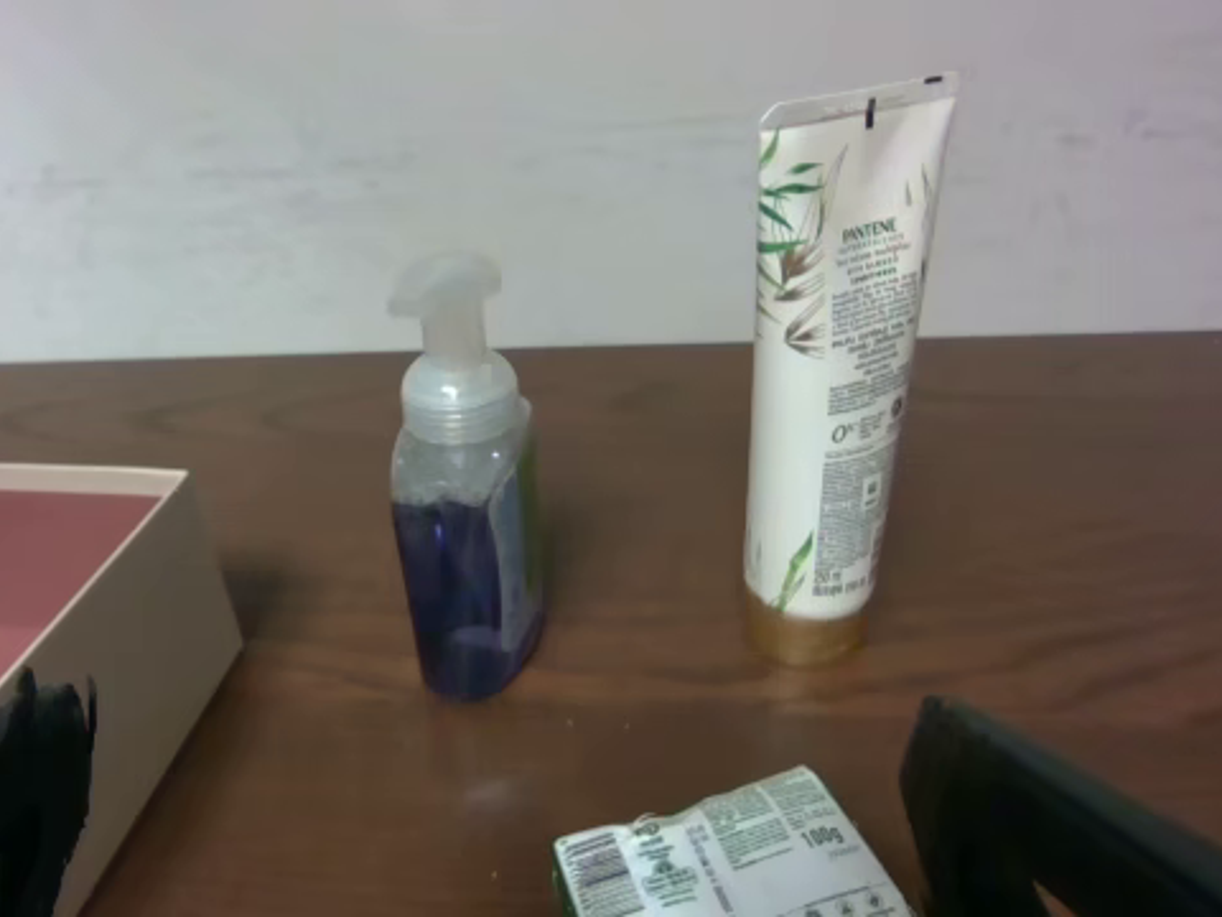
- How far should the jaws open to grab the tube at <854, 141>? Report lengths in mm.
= 53
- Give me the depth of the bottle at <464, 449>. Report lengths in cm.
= 28.4
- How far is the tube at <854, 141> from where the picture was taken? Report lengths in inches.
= 9.5
